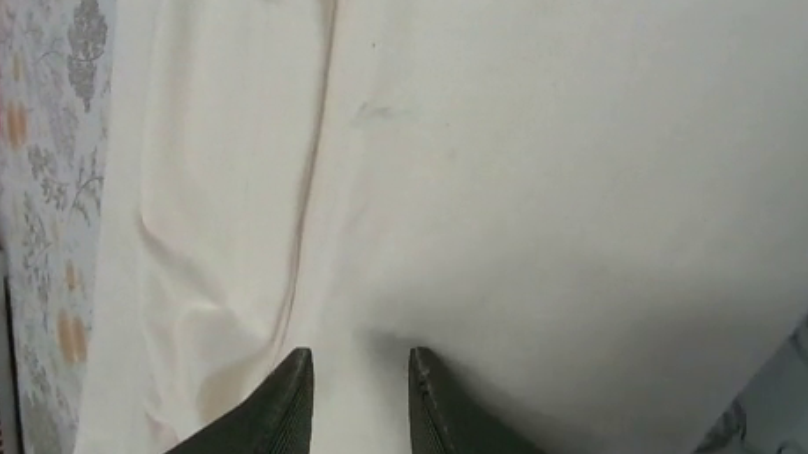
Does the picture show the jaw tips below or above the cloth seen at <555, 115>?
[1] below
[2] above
[1] below
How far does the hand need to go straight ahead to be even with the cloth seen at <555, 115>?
1.4 centimetres
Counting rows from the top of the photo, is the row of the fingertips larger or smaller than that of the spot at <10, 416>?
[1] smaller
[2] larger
[1] smaller
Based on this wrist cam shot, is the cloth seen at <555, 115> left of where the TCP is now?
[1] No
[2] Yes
[1] No
